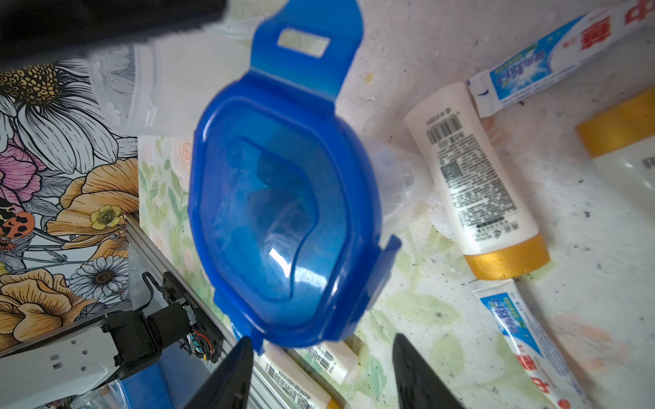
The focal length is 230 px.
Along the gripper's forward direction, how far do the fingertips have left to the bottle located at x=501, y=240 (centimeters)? About 5.8 centimeters.
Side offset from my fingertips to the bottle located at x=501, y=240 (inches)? Something like 4.4 inches right.
